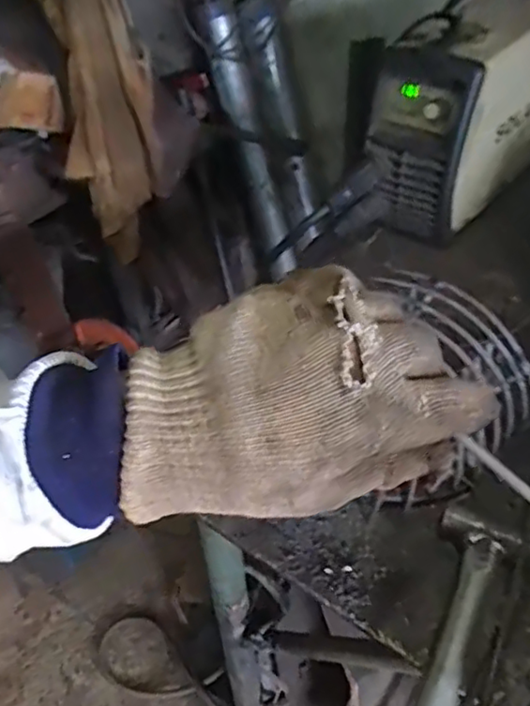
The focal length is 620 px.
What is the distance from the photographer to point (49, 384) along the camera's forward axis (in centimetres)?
26.1

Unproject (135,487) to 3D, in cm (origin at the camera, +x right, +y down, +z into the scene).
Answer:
(-5.0, 5.2, 23.8)

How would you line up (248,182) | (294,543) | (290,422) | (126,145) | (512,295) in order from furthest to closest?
(248,182) > (126,145) > (512,295) > (294,543) > (290,422)

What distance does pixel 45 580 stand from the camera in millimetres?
1507

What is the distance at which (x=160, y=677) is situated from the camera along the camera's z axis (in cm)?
129.6

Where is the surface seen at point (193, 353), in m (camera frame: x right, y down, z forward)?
(-0.029, 0.001, 0.251)

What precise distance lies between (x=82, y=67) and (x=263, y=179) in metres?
0.511

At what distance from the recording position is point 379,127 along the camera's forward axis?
77.6 cm

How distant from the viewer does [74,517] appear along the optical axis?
0.253m

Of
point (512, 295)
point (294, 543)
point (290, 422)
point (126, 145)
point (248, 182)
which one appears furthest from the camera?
point (248, 182)

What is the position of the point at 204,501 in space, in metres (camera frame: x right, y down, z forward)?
(-0.024, 0.059, 0.245)

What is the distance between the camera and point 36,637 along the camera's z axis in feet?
4.458

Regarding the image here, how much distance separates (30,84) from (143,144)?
0.259m

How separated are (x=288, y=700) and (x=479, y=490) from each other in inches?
27.94

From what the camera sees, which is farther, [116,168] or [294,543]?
[116,168]

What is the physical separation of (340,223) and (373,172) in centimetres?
7.6

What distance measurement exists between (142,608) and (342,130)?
46.56 inches

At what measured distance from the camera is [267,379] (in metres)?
0.234

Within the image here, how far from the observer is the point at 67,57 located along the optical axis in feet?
3.300

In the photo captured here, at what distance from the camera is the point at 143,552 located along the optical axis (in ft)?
4.774

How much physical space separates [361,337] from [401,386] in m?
0.024

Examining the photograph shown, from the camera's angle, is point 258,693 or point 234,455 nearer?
point 234,455

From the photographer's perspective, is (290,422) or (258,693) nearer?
(290,422)
